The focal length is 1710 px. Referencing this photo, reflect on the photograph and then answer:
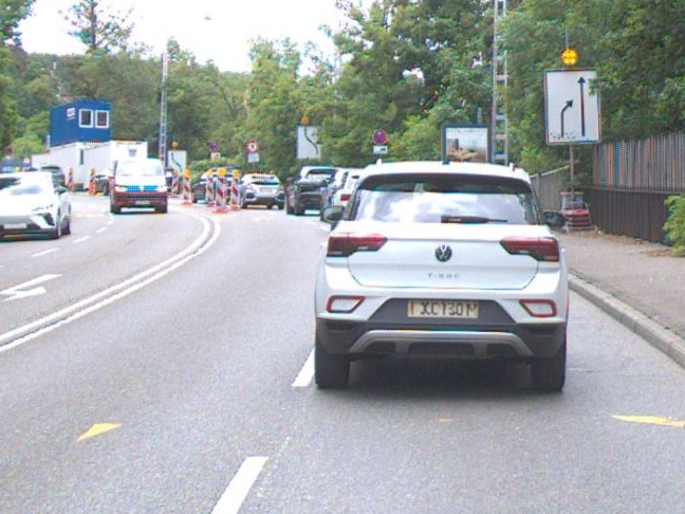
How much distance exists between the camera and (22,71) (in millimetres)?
61223

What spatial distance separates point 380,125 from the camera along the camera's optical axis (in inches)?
3079

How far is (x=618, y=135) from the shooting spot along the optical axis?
3973 cm

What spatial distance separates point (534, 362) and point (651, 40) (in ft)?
90.6

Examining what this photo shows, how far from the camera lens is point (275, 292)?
72.1 ft

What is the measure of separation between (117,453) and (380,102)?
68720 millimetres

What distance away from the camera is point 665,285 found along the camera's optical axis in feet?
67.7

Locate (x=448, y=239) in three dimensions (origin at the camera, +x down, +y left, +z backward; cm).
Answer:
(-11, -68, -1109)

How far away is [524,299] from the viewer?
1103cm

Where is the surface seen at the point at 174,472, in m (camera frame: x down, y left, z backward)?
(1.03, 0.83, -8.94)

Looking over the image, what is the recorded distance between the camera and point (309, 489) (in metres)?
8.44

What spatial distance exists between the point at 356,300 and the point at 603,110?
120ft

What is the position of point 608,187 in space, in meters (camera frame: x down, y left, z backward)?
(-1.43, -5.82, -37.09)

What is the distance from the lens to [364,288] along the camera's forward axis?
11127 millimetres

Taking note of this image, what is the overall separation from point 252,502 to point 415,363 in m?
3.42

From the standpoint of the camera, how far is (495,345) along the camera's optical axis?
432 inches
